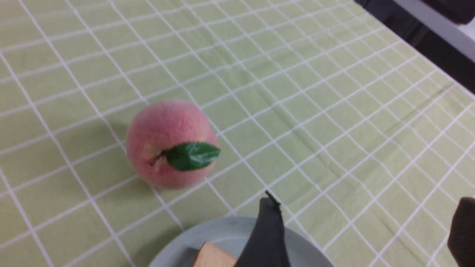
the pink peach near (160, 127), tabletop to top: 0.075 meters.
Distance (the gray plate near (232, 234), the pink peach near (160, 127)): 0.116 meters.
